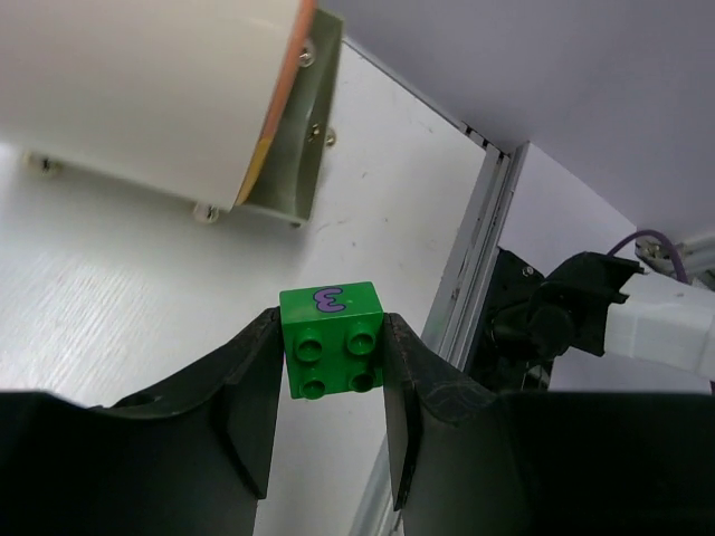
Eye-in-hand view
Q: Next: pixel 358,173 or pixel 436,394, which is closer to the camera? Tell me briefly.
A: Between pixel 358,173 and pixel 436,394, the one that comes first in depth is pixel 436,394.
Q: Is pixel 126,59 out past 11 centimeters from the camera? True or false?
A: True.
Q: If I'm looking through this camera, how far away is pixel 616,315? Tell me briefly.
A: The estimated depth of pixel 616,315 from the camera is 34.8 centimeters.
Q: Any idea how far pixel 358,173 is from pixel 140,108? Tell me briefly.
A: Between pixel 358,173 and pixel 140,108, the distance is 28.2 centimeters.
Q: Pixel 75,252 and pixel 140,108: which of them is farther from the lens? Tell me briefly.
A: When pixel 75,252 and pixel 140,108 are compared by camera distance, the farther is pixel 75,252.
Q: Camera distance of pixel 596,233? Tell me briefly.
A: The distance between the lens and pixel 596,233 is 61.6 centimeters.
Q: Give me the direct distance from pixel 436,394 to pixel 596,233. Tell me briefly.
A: Pixel 436,394 and pixel 596,233 sit about 63.7 centimeters from each other.
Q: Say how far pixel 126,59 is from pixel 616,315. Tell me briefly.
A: The straight-line distance between pixel 126,59 and pixel 616,315 is 37.3 centimeters.
